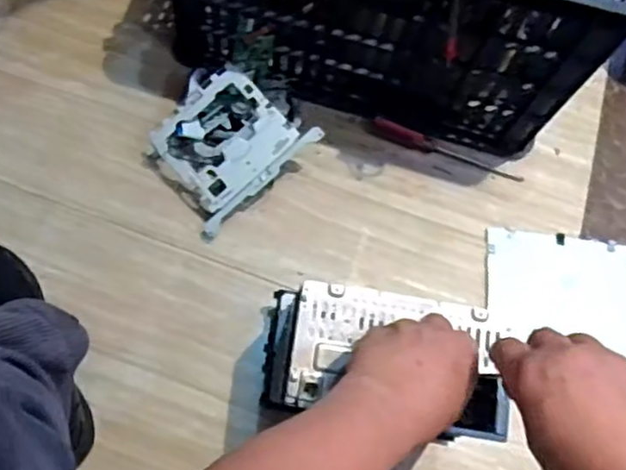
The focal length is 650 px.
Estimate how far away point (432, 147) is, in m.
0.83
